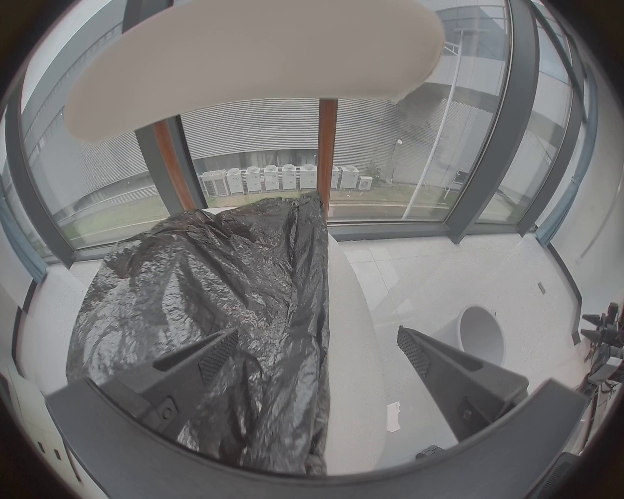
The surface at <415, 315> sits 60.0 centimeters from the camera.
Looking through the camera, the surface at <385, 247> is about 84.6 centimeters away.
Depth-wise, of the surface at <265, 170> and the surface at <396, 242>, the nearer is the surface at <265, 170>.
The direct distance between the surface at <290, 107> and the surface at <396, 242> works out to 80.4 centimeters.
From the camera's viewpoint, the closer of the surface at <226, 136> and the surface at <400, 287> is the surface at <226, 136>.
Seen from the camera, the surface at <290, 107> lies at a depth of 45.1 centimeters.
